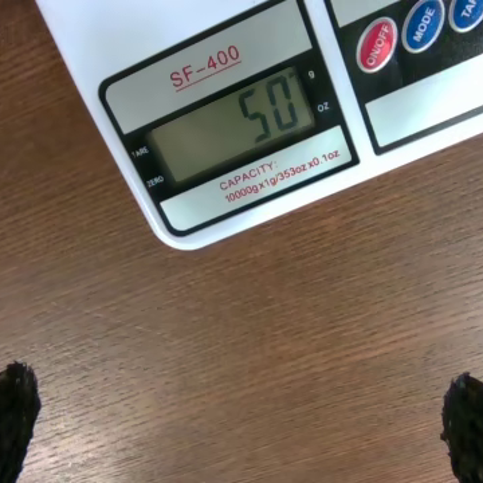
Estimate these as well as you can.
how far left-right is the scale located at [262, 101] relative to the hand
Right: 0.005 meters.
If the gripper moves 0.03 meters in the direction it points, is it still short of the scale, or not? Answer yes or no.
Yes.
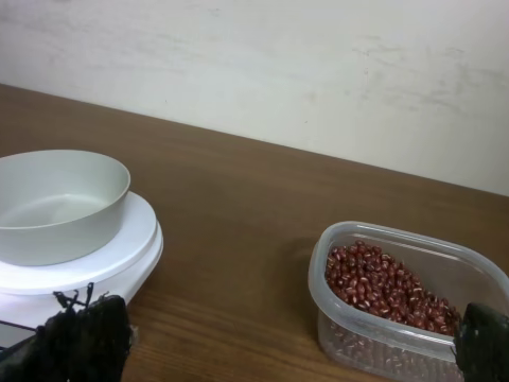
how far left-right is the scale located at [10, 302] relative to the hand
Left: 0.208 meters.
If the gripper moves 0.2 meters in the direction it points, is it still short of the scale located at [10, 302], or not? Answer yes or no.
No.
